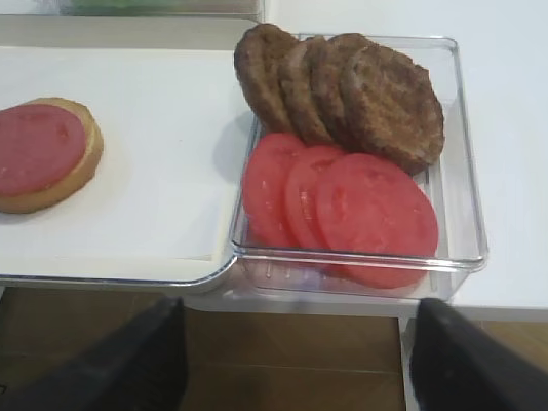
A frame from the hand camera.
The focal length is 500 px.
Which side of the red disc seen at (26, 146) do I nudge, right or left, so it ends up closer to the middle of the image?

Left

Hit the red disc from its right side, as seen in the image: would it move toward the picture's middle?

No

